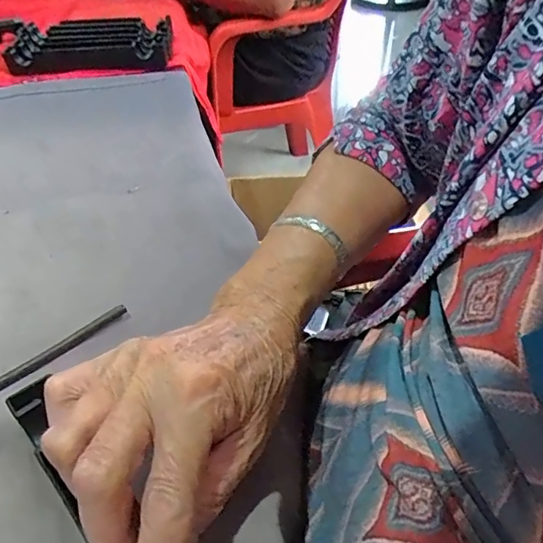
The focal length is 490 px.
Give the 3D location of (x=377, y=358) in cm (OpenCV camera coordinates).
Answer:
(6.2, 5.1, 28.7)

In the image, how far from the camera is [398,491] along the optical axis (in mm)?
220

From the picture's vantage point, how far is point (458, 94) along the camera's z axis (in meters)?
0.261

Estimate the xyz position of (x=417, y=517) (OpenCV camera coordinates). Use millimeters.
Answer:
(63, 106, 212)

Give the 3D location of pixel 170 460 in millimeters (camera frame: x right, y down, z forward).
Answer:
(-38, 71, 184)

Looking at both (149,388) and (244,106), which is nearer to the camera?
(149,388)

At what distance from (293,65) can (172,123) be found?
0.546 m

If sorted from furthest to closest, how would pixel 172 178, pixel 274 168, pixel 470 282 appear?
pixel 274 168 → pixel 172 178 → pixel 470 282

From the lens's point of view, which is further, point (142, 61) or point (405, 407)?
point (142, 61)

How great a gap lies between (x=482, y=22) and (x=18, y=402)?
0.939 ft

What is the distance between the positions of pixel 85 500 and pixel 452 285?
0.177 meters

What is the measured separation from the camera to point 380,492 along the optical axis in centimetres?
24.1

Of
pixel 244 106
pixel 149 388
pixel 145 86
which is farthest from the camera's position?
pixel 244 106

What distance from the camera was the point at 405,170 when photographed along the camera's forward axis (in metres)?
0.335

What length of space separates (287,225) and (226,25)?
644 mm

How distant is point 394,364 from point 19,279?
26.0 centimetres

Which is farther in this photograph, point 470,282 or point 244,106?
point 244,106

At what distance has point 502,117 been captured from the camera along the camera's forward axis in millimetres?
203

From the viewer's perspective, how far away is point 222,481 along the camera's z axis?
0.206m

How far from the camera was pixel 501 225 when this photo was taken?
7.84 inches

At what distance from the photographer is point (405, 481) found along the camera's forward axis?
22.0cm

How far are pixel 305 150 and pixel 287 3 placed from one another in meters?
0.651

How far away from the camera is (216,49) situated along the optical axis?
2.757 ft
